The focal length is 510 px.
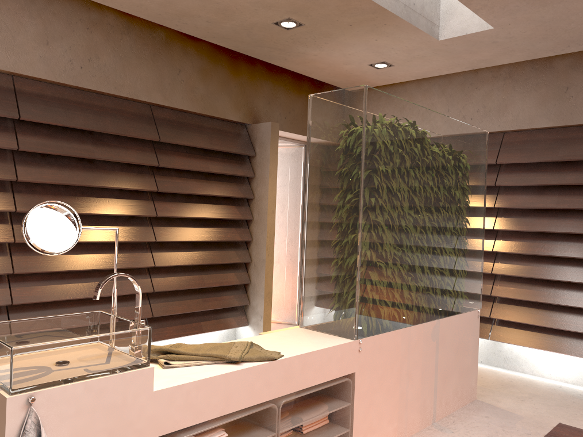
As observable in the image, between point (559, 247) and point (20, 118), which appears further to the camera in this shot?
point (559, 247)

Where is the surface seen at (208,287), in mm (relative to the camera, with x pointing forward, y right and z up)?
(4223, -683, -569)

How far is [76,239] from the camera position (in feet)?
5.74

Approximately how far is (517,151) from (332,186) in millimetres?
2512

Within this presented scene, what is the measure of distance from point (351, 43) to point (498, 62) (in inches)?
50.3

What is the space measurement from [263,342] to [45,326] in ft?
3.04

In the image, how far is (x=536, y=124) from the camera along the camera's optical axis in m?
4.23

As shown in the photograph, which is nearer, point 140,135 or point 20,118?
point 20,118

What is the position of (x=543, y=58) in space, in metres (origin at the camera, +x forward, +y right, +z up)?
(4.20, 2.08, 1.32)

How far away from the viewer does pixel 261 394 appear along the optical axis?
6.41 ft

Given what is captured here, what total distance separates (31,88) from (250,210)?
6.56 ft

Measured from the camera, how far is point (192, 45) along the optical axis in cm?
411

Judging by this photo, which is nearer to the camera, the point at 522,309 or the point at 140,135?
the point at 140,135

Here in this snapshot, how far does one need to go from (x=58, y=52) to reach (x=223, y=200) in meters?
1.70

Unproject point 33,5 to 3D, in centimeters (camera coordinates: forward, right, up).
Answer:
(322, -163, 135)

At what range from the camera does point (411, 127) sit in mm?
2701

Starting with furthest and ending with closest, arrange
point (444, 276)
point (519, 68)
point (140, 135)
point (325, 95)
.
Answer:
1. point (519, 68)
2. point (140, 135)
3. point (444, 276)
4. point (325, 95)

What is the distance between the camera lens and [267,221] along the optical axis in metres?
4.44

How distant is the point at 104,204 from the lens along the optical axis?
3560 mm

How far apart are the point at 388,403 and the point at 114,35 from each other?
9.94 feet

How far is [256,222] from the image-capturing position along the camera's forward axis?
452cm

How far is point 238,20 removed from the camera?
348 cm

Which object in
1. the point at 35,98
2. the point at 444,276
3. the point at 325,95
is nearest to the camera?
the point at 325,95
